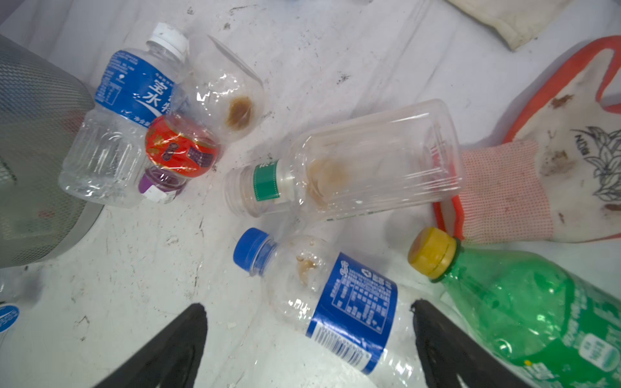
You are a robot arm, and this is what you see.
Question: Which side of the frame, left or right, is free of the green bottle at (521,309)?
Answer: Left.

Question: In the camera image, which way does the gripper travel when it goes straight from the red-label bottle at (181,148) over to the orange-trimmed glove at (554,151): right or left?
Answer: Right.

Question: Counting pixel columns from the left edge, does the red-label bottle at (181,148) sit in a lower-numbered column than the blue-cap bottle at (353,302)?
Answer: Yes.

Question: In the camera's image, would moving the green bottle at (521,309) straight to the left head it toward the blue-cap bottle at (353,302)?
Answer: Yes.

Question: If the green bottle at (521,309) were put where the red-label bottle at (181,148) is and the red-label bottle at (181,148) where the green bottle at (521,309) is, would the red-label bottle at (181,148) be moving away from the camera?
Answer: No.

